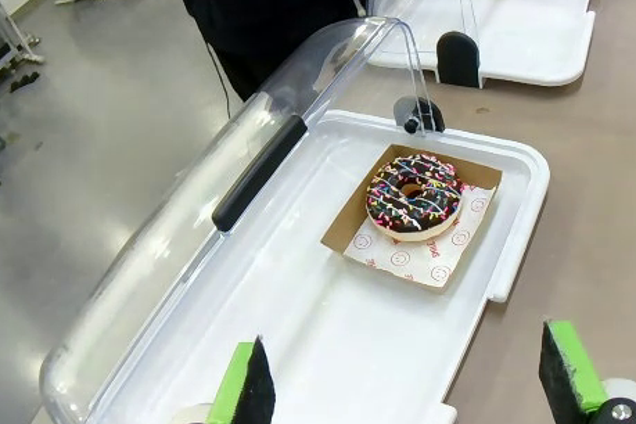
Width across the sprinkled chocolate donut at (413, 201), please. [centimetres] 9 centimetres
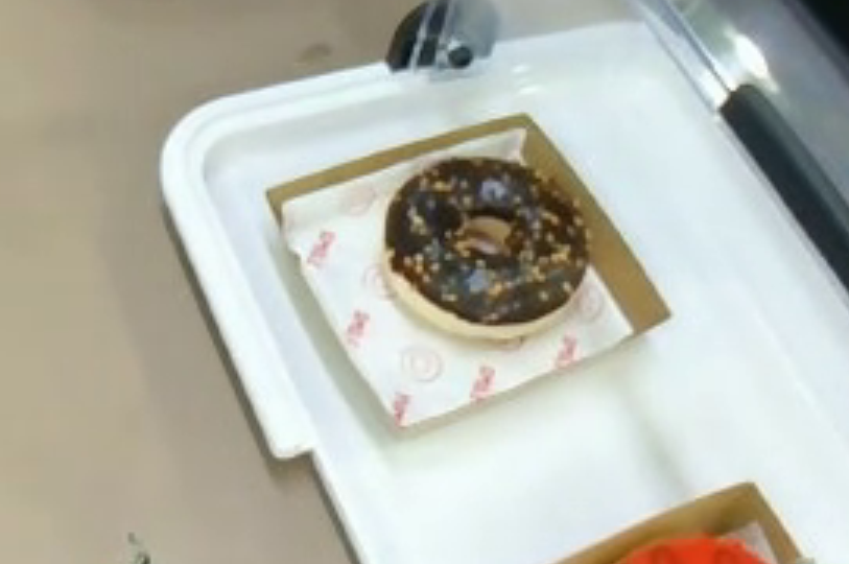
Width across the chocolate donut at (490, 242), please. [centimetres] 9 centimetres
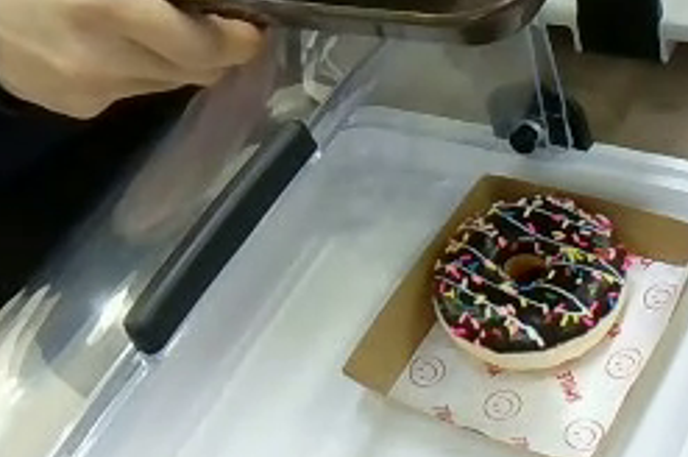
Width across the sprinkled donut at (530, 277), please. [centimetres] 9 centimetres
